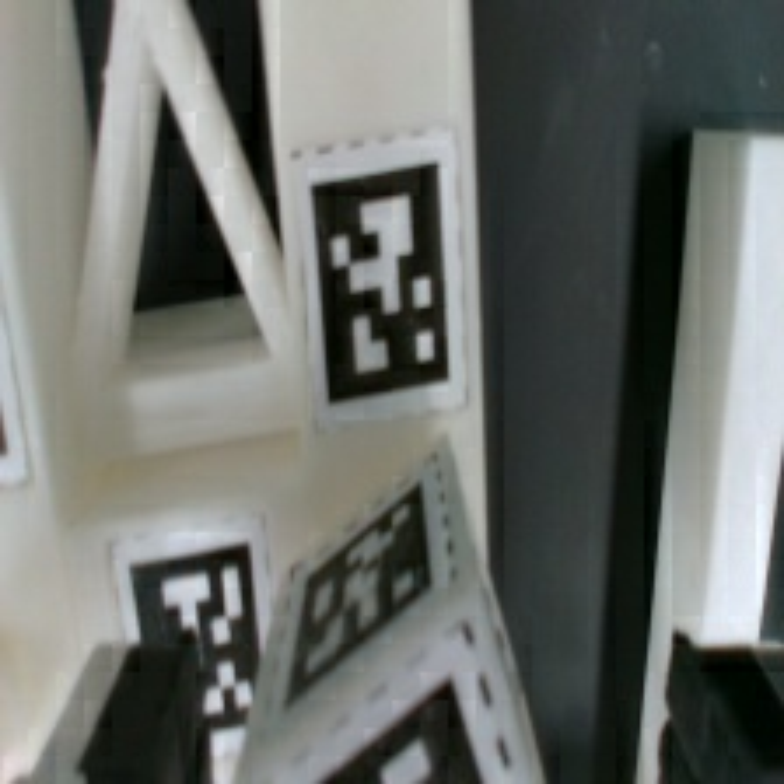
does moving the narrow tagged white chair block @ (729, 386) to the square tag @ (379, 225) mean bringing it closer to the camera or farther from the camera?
Closer.

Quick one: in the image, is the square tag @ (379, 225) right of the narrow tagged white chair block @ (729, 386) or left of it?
Left.

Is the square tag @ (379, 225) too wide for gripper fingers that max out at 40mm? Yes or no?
No.

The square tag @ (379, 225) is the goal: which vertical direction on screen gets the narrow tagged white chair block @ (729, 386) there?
Up.

